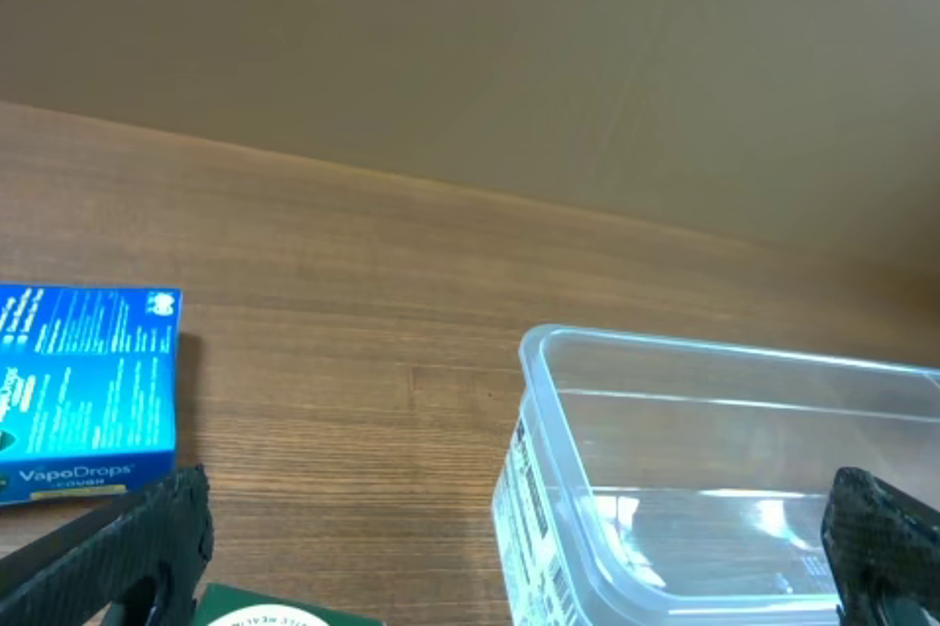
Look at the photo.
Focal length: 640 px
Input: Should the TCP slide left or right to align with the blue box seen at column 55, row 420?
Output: Left.
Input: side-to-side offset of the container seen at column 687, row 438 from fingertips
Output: 0.089 metres right.
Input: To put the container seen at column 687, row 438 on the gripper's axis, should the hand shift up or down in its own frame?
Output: Down.
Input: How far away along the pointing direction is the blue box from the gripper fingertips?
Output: 0.126 metres.
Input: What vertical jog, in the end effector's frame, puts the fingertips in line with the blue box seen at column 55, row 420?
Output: 0.089 metres down.
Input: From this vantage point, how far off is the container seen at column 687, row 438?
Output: 0.338 metres.
